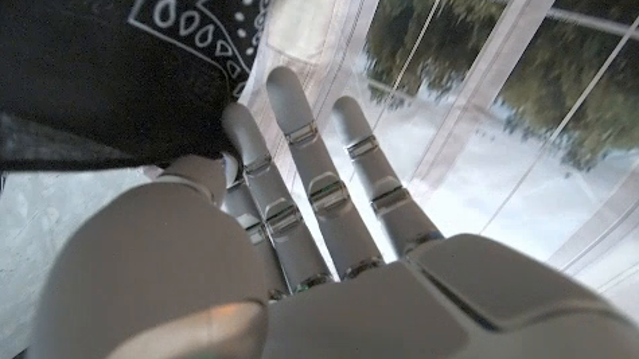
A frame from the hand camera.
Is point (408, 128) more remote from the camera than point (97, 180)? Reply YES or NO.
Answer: NO
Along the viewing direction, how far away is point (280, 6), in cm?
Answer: 52.9 cm
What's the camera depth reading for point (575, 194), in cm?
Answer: 39.7 cm
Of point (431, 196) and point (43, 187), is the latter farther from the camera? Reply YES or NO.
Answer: YES
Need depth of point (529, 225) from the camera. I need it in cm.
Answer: 42.2 cm
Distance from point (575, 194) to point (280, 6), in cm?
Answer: 48.2 cm
